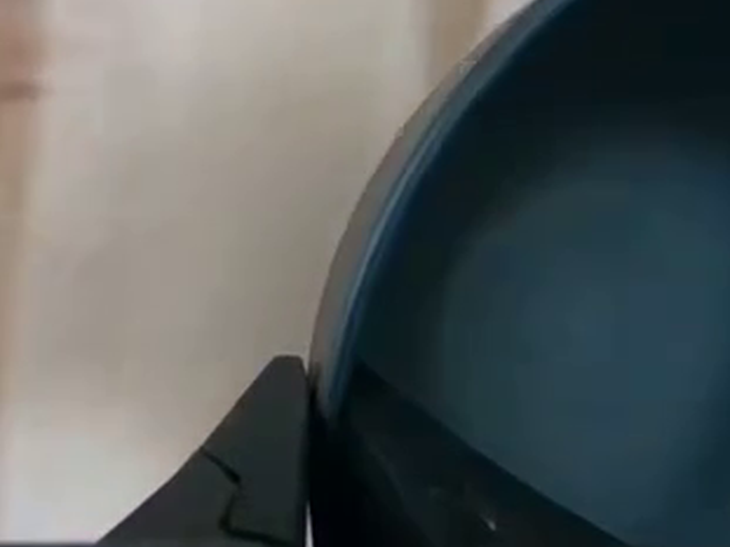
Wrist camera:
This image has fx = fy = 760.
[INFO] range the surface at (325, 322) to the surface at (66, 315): 0.066 m
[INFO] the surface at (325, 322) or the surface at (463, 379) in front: the surface at (325, 322)
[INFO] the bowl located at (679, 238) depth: 0.148 m
